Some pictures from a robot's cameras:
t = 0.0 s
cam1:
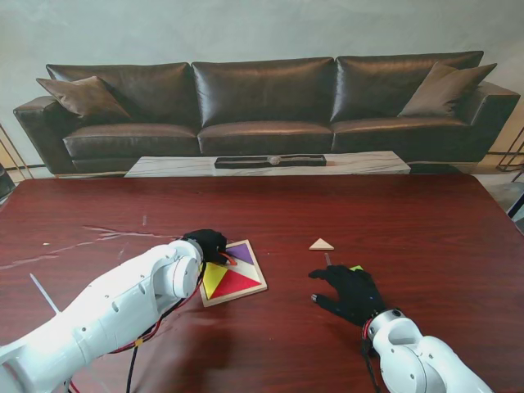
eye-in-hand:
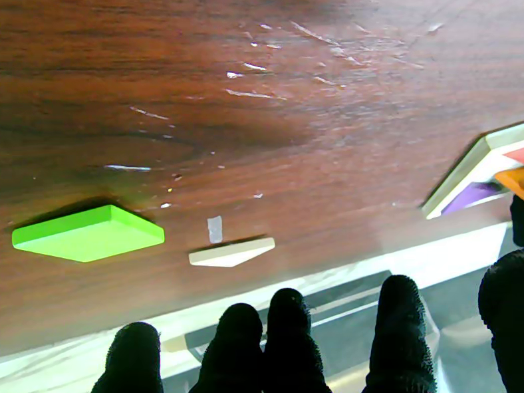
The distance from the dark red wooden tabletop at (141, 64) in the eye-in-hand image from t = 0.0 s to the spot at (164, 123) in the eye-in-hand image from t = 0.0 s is three centimetres.
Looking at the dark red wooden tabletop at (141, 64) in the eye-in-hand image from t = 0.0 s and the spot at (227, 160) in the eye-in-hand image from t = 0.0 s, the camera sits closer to the dark red wooden tabletop at (141, 64) in the eye-in-hand image from t = 0.0 s.
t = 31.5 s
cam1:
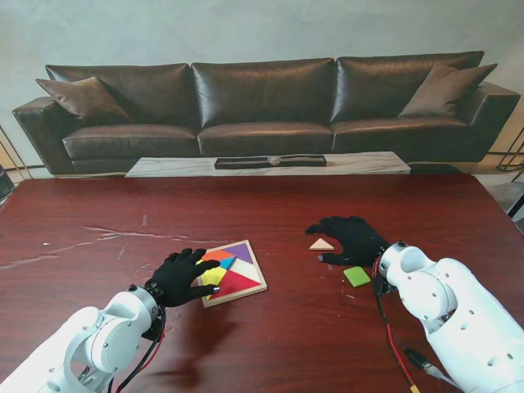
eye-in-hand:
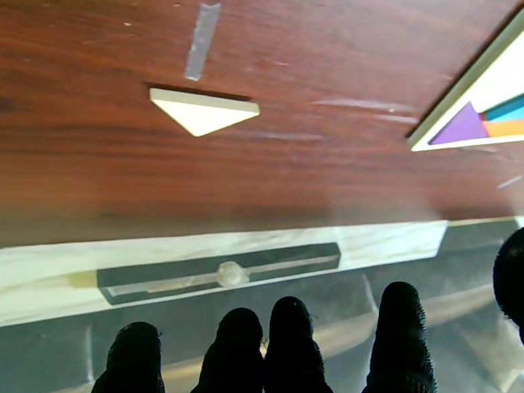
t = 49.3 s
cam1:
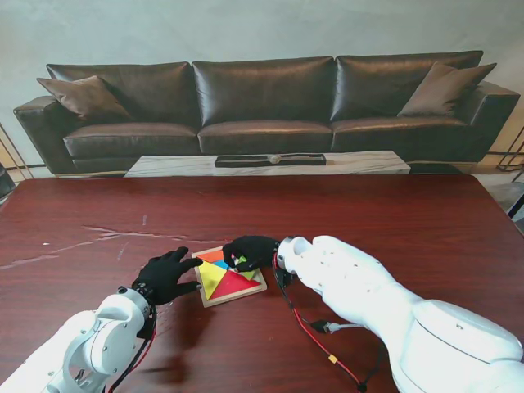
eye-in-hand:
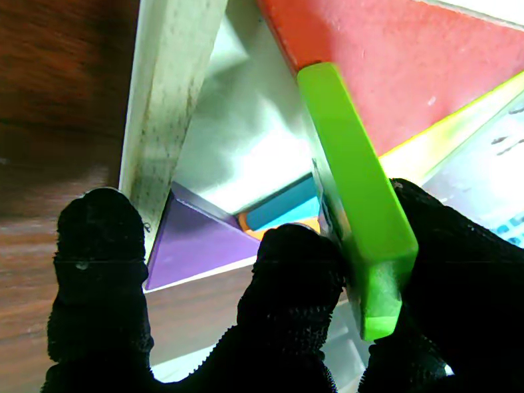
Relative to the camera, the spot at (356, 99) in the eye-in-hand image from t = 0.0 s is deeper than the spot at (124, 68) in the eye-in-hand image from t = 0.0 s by four centimetres.
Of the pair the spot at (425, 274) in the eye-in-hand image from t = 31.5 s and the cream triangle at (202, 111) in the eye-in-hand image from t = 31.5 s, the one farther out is the spot at (425, 274) in the eye-in-hand image from t = 31.5 s.
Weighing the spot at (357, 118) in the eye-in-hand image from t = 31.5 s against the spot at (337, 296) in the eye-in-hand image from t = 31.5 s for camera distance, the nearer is the spot at (357, 118) in the eye-in-hand image from t = 31.5 s.
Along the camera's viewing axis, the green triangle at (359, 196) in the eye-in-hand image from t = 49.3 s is seven centimetres out.
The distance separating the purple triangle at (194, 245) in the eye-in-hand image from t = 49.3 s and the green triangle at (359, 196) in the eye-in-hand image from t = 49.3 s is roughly nine centimetres.
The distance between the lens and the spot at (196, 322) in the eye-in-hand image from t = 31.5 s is fifty-one centimetres.
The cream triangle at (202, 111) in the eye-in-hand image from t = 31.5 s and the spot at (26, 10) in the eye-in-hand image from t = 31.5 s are ten centimetres apart.
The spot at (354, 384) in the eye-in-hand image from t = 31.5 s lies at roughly fifty-six centimetres from the camera.
